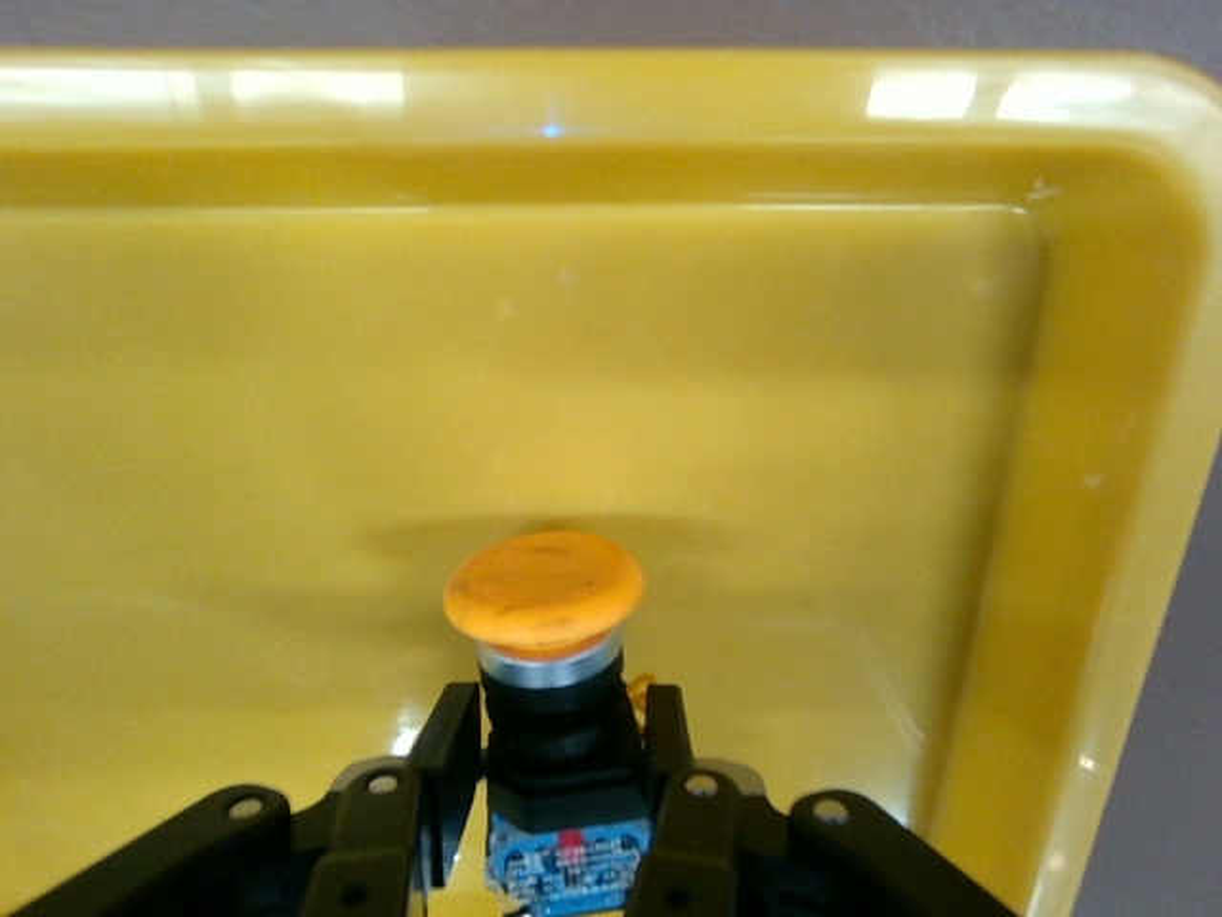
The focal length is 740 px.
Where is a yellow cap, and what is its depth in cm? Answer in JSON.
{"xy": [541, 597], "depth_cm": 13.9}
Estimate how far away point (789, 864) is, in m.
0.105
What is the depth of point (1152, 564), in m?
0.153
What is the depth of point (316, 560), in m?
0.179
